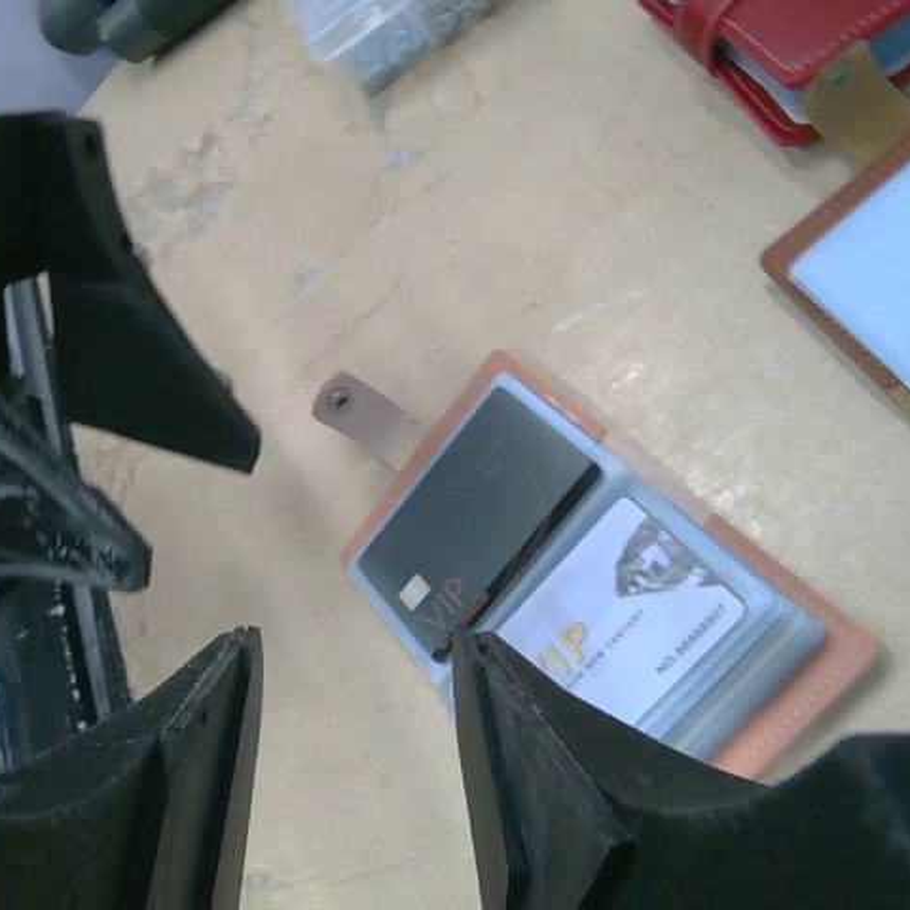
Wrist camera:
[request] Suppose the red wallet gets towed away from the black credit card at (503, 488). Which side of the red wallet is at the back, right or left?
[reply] Left.
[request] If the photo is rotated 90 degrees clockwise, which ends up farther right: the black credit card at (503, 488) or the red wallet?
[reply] The red wallet.
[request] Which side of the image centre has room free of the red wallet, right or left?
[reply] Left.
